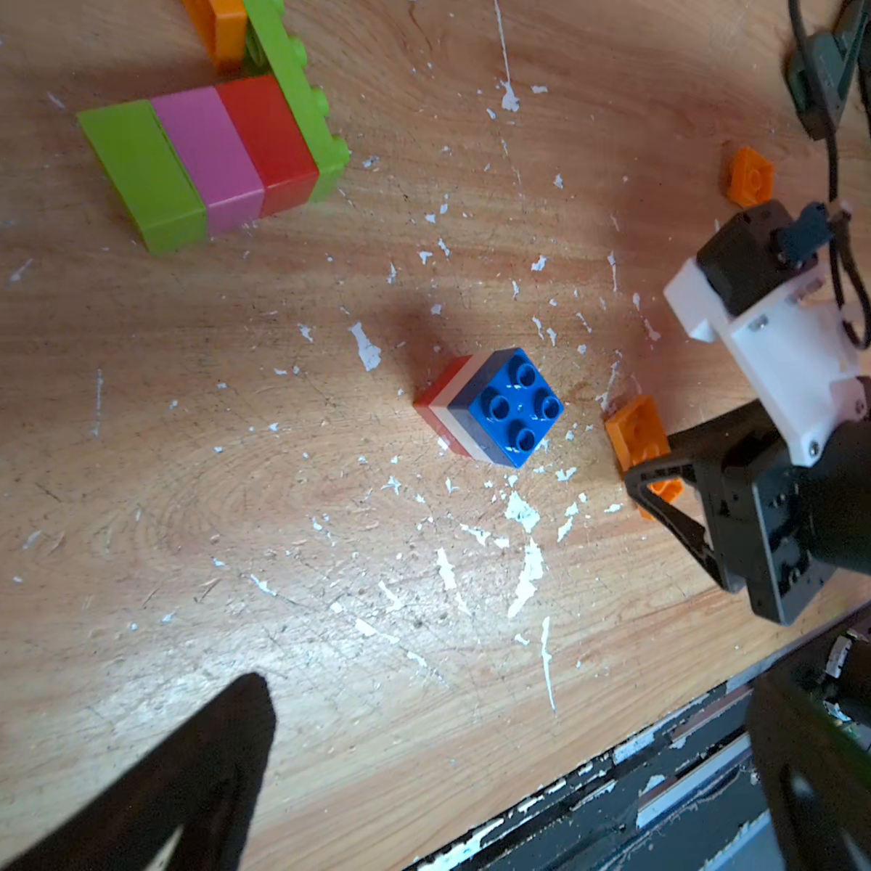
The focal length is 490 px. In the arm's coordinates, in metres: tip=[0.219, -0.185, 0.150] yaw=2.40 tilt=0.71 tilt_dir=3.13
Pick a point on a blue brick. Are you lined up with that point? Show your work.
Blue brick: at (516, 407)
Where the gripper would land if lowered straight down: (336, 542)
Gap right in the picture ≈ 0.052 m
Gap up in the picture ≈ 0.054 m
Picture right, in the arm's axes = (cos(yaw), sin(yaw)) = (cos(2.40), sin(2.40)) = (-0.737, 0.675)
Picture up, in the arm's axes = (-sin(yaw), cos(yaw)) = (-0.675, -0.737)
Move = gap right × picture right + gap up × picture up = 0.052 × (-0.737, 0.675) + 0.054 × (-0.675, -0.737) = (-0.075, -0.005) m
New position = tip + move = (0.219, -0.185) + (-0.075, -0.005) = (0.144, -0.190) m
Distance to move = √((-0.075)² + (-0.005)²) = 0.075 m
Lined up (within 0.02 m)? 0.075 ≥ 0.02, so no
